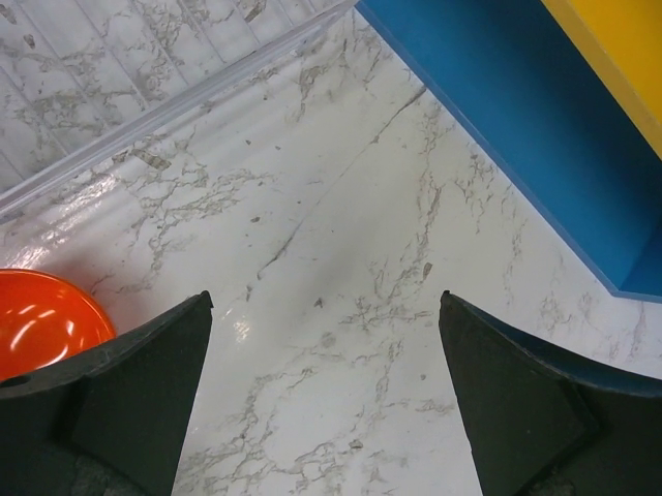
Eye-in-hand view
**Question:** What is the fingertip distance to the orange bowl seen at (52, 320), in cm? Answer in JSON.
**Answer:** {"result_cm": 20.9}

